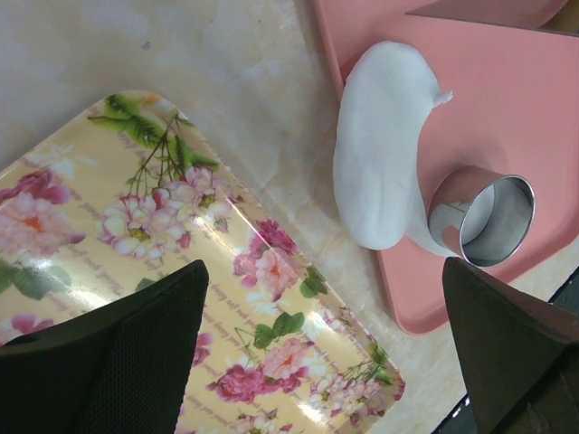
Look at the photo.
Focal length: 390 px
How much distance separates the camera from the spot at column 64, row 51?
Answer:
180 mm
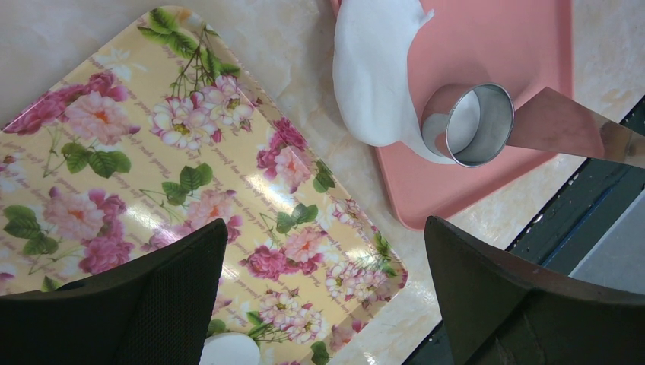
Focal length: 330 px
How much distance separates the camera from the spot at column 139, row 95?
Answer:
204 mm
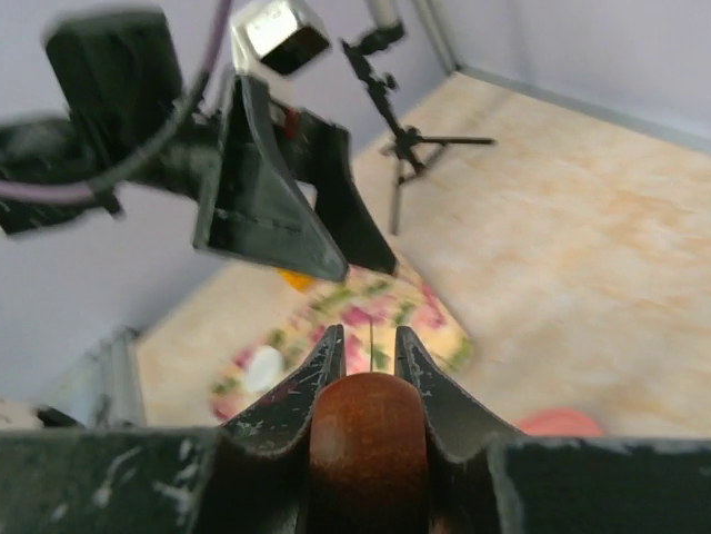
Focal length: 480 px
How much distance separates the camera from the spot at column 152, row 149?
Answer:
305 mm
